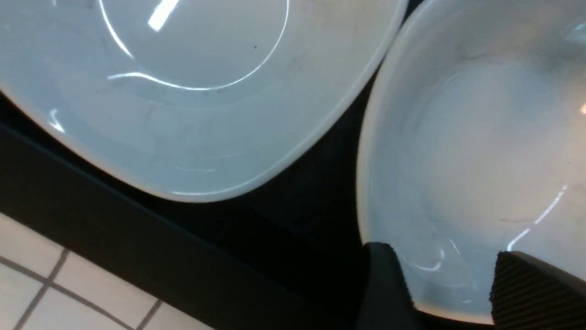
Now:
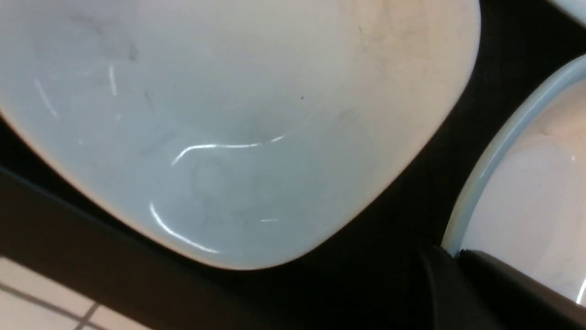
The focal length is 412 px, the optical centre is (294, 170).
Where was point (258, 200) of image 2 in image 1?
[210, 142]
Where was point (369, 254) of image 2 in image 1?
[331, 211]
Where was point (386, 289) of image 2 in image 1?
[351, 250]
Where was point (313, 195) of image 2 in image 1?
[263, 136]
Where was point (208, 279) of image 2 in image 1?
[158, 217]
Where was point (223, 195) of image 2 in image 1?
[175, 137]
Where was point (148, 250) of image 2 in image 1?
[96, 184]
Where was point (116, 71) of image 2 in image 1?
[72, 16]
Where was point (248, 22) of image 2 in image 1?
out of view
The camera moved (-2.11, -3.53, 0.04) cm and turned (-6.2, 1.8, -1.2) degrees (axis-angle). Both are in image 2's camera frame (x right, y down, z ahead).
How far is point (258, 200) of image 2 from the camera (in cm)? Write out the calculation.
Match in image 1: (210, 142)
Lens distortion: small
Corrected for the turn = (210, 142) rotated by (6.2, -1.8, 1.2) degrees = (196, 94)
Parallax in y = 94 - 200 = -106 px
Pixels from centre = 94 - 170 = -76 px
Depth = (focal length × move down - pixels from centre × move ahead) / parallax = (412 × (-3.53) - (-76) × 0.04) / (-106) = (-1454.36 - (-3.04)) / (-106) = -1451.32 / (-106) = 13.7 cm
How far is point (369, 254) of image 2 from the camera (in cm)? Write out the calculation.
Match in image 1: (331, 211)
Lens distortion: small
Corrected for the turn = (331, 211) rotated by (6.2, -1.8, 1.2) degrees = (317, 167)
Parallax in y = 167 - 254 = -87 px
Pixels from centre = 167 - 170 = -3 px
Depth = (focal length × move down - pixels from centre × move ahead) / parallax = (412 × (-3.53) - (-3) × 0.04) / (-87) = (-1454.36 - (-0.12)) / (-87) = -1454.24 / (-87) = 16.7 cm
